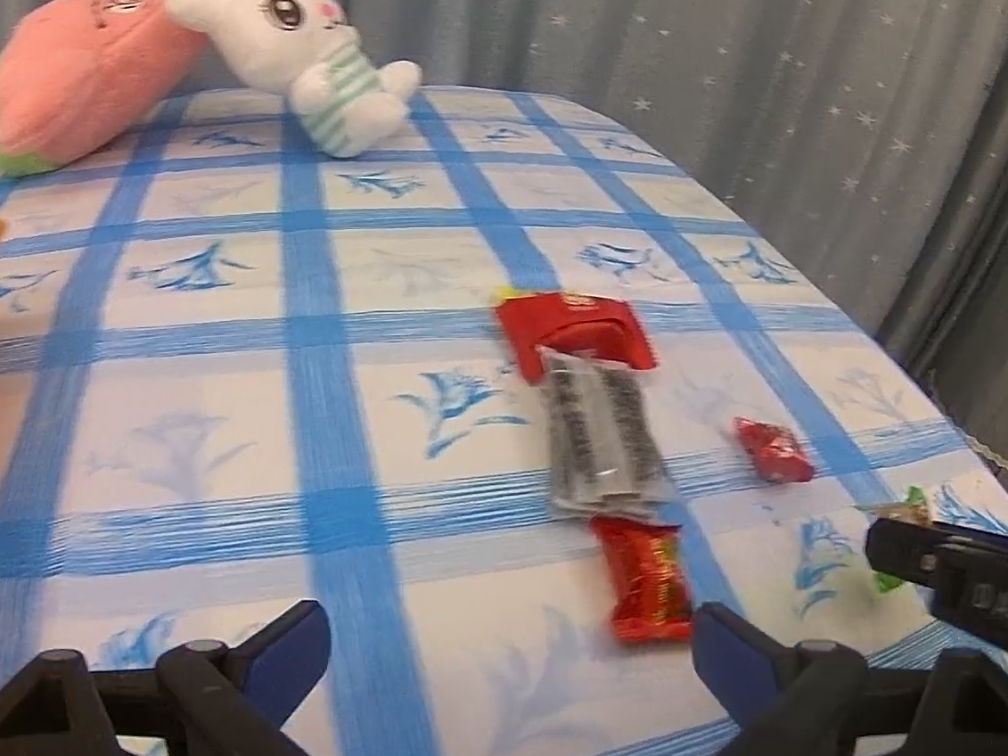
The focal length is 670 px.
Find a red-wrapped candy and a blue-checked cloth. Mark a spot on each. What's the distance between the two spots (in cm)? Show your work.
Red-wrapped candy: at (651, 591), depth ≈ 20.3 cm
Blue-checked cloth: at (245, 385), depth ≈ 25.5 cm
Difference in the image plane ≈ 16.8 cm
Depth difference = 25.5 - 20.3 = 5.2 cm
Straight-line distance = √(difference in the image plane² + depth difference²) = √(16.8² + 5.2²) = 17.6 cm
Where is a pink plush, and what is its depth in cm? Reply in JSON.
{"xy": [82, 63], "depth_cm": 31.4}
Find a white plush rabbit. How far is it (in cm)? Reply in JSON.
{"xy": [280, 31], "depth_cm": 34.3}
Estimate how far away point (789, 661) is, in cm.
9.4
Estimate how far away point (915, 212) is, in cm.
91.2
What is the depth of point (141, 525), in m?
0.20
